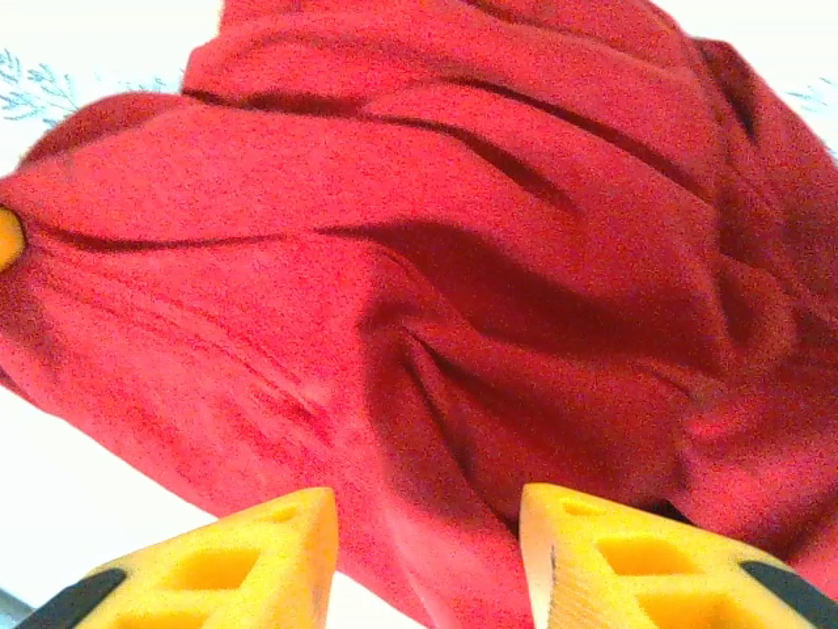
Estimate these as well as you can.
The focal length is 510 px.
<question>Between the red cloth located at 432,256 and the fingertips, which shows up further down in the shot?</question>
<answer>the fingertips</answer>
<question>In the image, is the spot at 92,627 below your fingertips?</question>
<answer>yes</answer>
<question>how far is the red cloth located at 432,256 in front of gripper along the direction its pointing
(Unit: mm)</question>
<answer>roughly 97 millimetres</answer>
